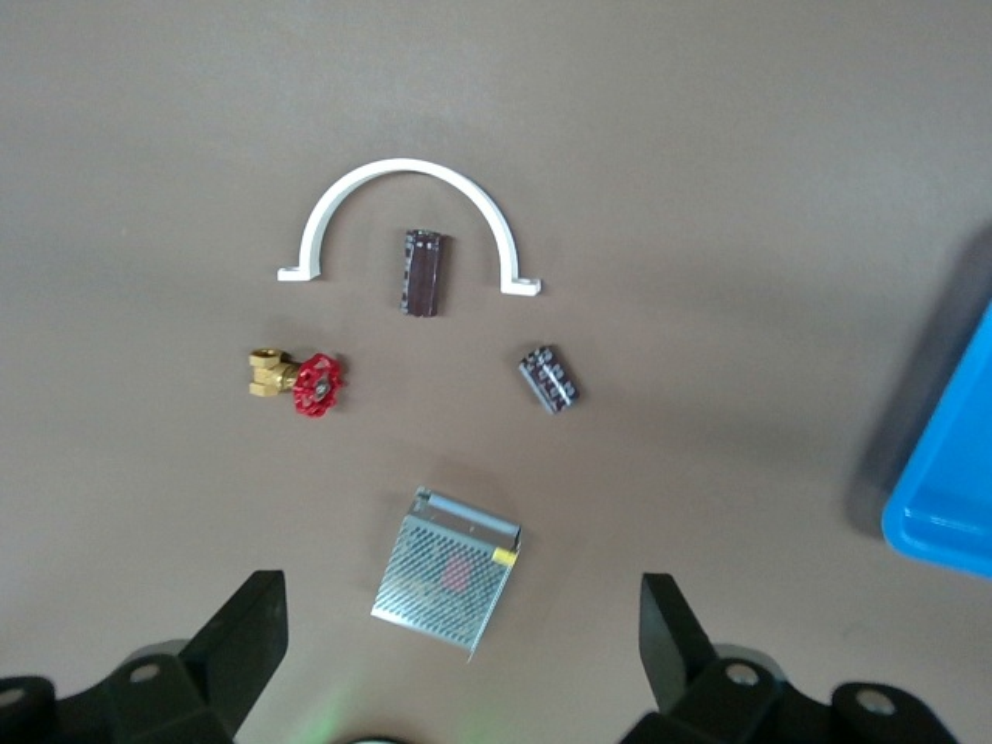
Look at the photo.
(1) How far must I push the gripper forward so the fingertips line up with the white curved strip? (in m)
Solution: 0.287 m
(2) How far do the fingertips need to slide left or right to match up with the white curved strip? (in m)
Solution: right: 0.018 m
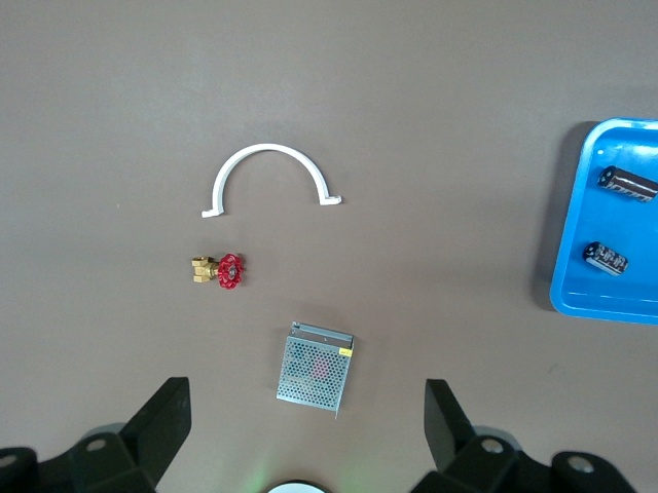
(3) How far must I push the gripper forward so the fingertips line up with the white half-round clamp @ (218,189)? (in m)
Solution: 0.406 m
(4) How far do the fingertips need to slide left or right to match up with the white half-round clamp @ (218,189)? (in m)
Solution: left: 0.150 m
